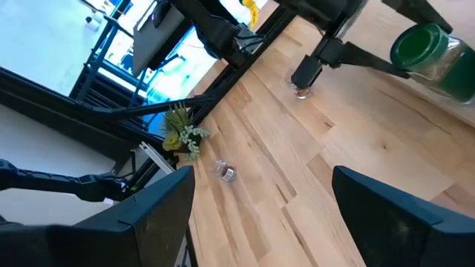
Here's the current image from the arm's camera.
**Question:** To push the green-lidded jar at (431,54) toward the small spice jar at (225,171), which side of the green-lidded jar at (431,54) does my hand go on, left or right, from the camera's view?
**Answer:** Right.

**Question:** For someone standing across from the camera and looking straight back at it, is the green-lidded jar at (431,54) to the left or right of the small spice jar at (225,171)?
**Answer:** Left.

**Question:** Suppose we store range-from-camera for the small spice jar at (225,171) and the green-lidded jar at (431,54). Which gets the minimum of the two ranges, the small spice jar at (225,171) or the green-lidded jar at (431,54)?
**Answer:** The green-lidded jar.

